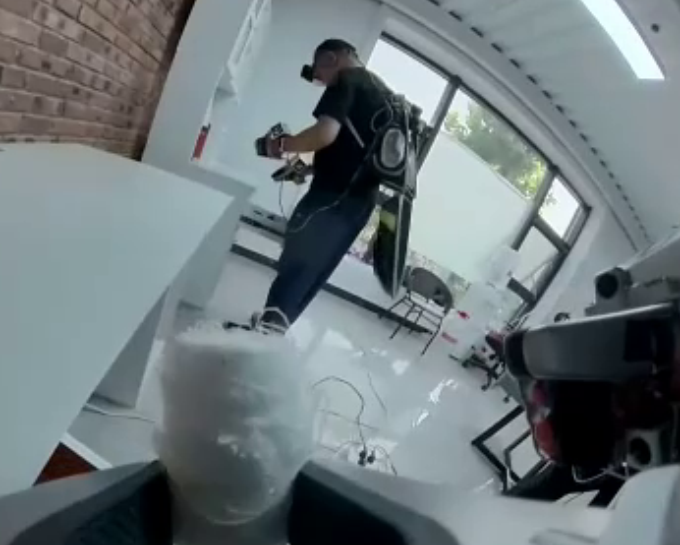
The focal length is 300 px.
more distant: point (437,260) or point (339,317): point (437,260)
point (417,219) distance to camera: 352cm
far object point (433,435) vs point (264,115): point (264,115)
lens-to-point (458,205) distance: 358cm
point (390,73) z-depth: 291cm
